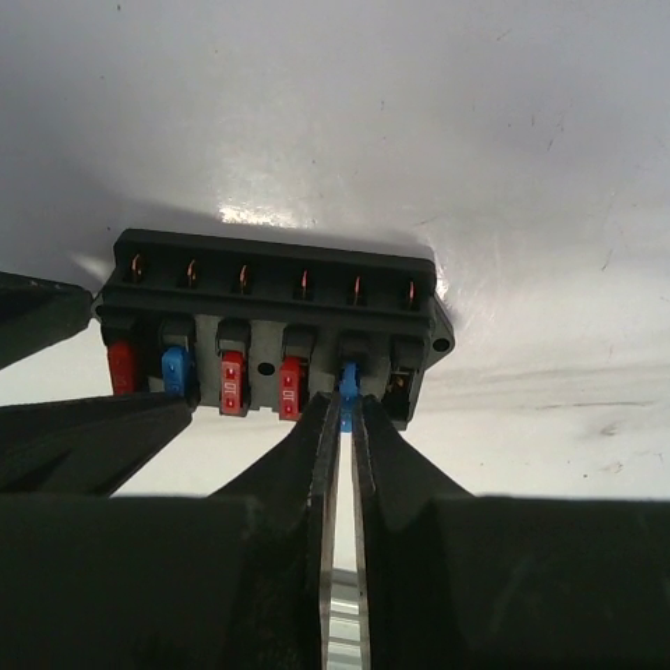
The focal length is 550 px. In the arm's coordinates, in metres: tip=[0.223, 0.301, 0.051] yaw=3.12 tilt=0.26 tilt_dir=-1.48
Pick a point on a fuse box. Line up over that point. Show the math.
Fuse box: at (237, 327)
Spot straight below the gripper: (337, 378)
Gap right in the picture ~ -0.026 m
Gap up in the picture ~ 0.018 m
Picture right, in the arm's axes = (cos(yaw), sin(yaw)) = (cos(3.12), sin(3.12)) = (-1.000, 0.022)
Picture up, in the arm's axes = (-sin(yaw), cos(yaw)) = (-0.022, -1.000)
Move = gap right * picture right + gap up * picture up = -0.026 * (-1.000, 0.022) + 0.018 * (-0.022, -1.000) = (0.026, -0.019) m
Target = tip + move = (0.223, 0.301) + (0.026, -0.019) = (0.249, 0.282) m
Length of the move = sqrt(0.026**2 + (-0.019)**2) = 0.032 m
Lined up already (within 0.02 m)? 0.032 >= 0.02, so no
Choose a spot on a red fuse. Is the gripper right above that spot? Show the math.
Red fuse: at (232, 359)
Spot straight below the gripper: (337, 378)
Gap right in the picture ~ -0.027 m
Gap up in the picture ~ 0.011 m
Picture right, in the arm's axes = (cos(yaw), sin(yaw)) = (cos(3.12), sin(3.12)) = (-1.000, 0.022)
Picture up, in the arm's axes = (-sin(yaw), cos(yaw)) = (-0.022, -1.000)
Move = gap right * picture right + gap up * picture up = -0.027 * (-1.000, 0.022) + 0.011 * (-0.022, -1.000) = (0.027, -0.012) m
Target = tip + move = (0.223, 0.301) + (0.027, -0.012) = (0.250, 0.289) m
Length of the move = sqrt(0.027**2 + (-0.012)**2) = 0.030 m
Lined up (within 0.02 m)? 0.030 >= 0.02, so no
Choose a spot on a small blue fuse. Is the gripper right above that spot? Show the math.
Small blue fuse: at (176, 359)
Spot straight below the gripper: (337, 378)
Gap right in the picture ~ -0.041 m
Gap up in the picture ~ 0.012 m
Picture right, in the arm's axes = (cos(yaw), sin(yaw)) = (cos(3.12), sin(3.12)) = (-1.000, 0.022)
Picture up, in the arm's axes = (-sin(yaw), cos(yaw)) = (-0.022, -1.000)
Move = gap right * picture right + gap up * picture up = -0.041 * (-1.000, 0.022) + 0.012 * (-0.022, -1.000) = (0.041, -0.013) m
Target = tip + move = (0.223, 0.301) + (0.041, -0.013) = (0.264, 0.288) m
Length of the move = sqrt(0.041**2 + (-0.013)**2) = 0.043 m
Lined up (within 0.02 m)? 0.043 >= 0.02, so no
